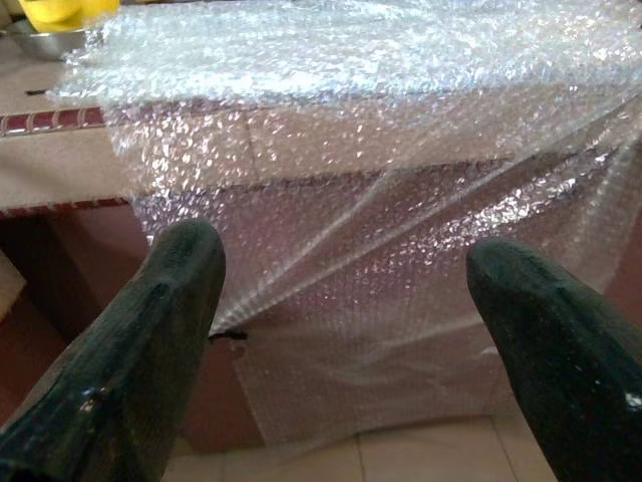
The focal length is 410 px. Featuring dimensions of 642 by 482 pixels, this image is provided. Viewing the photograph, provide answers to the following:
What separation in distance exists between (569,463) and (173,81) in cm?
29.7

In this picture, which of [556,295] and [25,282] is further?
[25,282]

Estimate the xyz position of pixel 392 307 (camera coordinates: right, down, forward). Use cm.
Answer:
(7.3, 7.2, 43.1)

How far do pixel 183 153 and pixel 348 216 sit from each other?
13.7 centimetres

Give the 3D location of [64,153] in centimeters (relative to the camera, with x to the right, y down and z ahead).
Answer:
(-19.9, -6.7, 30.8)

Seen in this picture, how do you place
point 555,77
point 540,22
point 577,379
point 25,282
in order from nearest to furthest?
point 577,379, point 555,77, point 540,22, point 25,282

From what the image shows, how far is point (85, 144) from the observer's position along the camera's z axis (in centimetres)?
30.2

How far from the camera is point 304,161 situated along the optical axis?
303 millimetres

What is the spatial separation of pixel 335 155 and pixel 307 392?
367 mm

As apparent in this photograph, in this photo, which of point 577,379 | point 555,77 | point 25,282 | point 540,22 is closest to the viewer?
point 577,379

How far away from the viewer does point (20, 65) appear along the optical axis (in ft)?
1.32

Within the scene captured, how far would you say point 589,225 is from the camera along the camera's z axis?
364 mm

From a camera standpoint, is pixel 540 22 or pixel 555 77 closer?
pixel 555 77

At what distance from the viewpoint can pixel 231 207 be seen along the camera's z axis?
32.3 cm

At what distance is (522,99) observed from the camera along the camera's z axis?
277 millimetres

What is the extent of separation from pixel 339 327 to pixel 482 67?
0.29 m

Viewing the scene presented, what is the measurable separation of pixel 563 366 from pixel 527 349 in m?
0.01

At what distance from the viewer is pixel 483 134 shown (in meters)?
0.29

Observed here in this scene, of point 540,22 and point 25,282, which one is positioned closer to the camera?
point 540,22

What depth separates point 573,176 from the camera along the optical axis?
324mm

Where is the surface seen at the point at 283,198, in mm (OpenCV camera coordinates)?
(-32, -34, 321)

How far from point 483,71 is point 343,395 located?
1.497 ft

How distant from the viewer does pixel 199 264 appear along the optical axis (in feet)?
0.28
